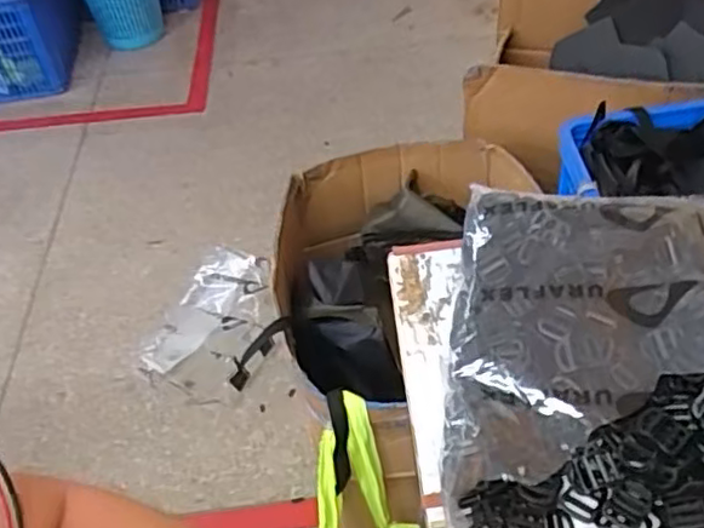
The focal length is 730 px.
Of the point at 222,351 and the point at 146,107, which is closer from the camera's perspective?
the point at 222,351

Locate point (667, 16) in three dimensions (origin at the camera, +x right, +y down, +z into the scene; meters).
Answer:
(0.594, -0.466, 1.361)

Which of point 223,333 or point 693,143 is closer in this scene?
point 693,143

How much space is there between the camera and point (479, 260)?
625 millimetres

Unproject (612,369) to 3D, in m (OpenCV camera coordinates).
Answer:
(0.199, 0.081, 0.539)

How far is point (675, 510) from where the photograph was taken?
47.4 centimetres

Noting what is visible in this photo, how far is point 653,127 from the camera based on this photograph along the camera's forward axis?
1055mm

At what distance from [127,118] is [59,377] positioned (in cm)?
90.1

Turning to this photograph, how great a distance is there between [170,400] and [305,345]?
0.48 meters

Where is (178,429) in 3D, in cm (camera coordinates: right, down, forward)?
(-34.1, 33.0, 146.6)

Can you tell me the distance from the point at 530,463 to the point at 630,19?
1.16m

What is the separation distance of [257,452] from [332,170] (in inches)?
22.49

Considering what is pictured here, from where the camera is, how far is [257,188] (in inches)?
72.79

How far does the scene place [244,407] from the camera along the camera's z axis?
146.1 cm

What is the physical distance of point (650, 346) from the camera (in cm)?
54.1

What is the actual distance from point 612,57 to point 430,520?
3.946 ft

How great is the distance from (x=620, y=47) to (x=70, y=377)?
4.262ft

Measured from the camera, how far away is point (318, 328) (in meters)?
1.11

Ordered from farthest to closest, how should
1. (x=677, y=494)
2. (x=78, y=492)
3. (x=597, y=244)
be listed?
(x=597, y=244) > (x=677, y=494) > (x=78, y=492)

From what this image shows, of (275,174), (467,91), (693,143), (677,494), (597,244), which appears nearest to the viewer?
(677,494)

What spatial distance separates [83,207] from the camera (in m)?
1.92

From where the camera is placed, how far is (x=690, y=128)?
1.05 metres

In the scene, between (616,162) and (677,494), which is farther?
(616,162)
